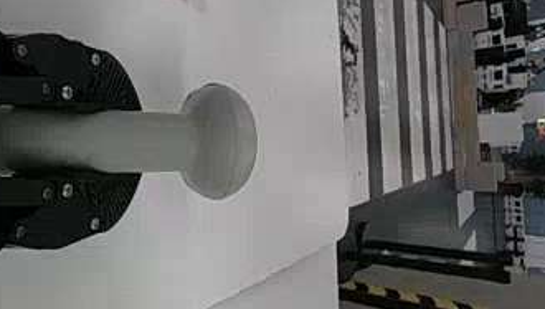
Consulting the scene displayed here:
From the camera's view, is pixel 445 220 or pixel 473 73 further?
pixel 473 73

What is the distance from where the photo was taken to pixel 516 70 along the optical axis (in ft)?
27.474

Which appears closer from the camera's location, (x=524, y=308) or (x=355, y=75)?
(x=524, y=308)

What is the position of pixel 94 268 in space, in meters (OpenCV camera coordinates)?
(-0.136, 0.087, 0.269)

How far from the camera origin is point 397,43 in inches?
140.59

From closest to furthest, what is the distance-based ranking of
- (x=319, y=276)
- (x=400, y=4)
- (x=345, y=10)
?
1. (x=319, y=276)
2. (x=345, y=10)
3. (x=400, y=4)

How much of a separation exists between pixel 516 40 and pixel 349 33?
7822 mm

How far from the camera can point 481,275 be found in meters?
1.911

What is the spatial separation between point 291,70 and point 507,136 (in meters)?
8.739

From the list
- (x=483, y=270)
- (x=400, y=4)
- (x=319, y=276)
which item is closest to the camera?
(x=319, y=276)

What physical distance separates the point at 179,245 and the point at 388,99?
10.556ft

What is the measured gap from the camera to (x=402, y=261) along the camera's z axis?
2138 mm

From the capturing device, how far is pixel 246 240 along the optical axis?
41.3cm

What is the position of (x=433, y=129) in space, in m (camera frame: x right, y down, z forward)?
(2.092, -0.328, 4.789)

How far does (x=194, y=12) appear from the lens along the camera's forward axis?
348mm

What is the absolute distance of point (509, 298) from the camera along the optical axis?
2.170 m

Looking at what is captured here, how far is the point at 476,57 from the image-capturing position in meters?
8.130

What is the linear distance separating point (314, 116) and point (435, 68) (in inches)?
199.79

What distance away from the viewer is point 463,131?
627.3cm

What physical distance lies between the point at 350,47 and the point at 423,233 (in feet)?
8.383

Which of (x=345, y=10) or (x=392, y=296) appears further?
(x=345, y=10)

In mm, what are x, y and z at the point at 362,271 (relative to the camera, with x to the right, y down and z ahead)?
(605, 795, 2505)

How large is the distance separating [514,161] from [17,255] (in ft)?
49.843
